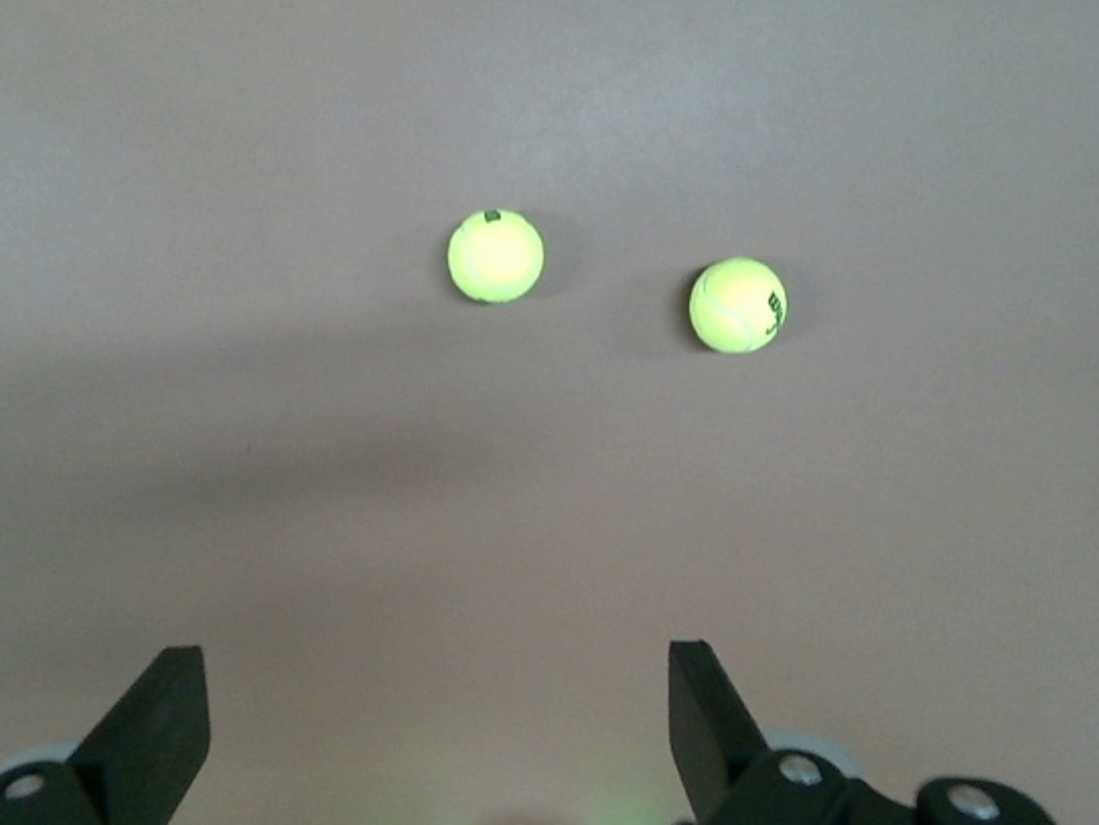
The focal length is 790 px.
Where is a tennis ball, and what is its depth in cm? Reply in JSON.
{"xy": [739, 296], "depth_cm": 54.4}
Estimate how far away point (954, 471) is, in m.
0.628
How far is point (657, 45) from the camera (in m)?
0.565
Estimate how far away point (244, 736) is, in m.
0.687
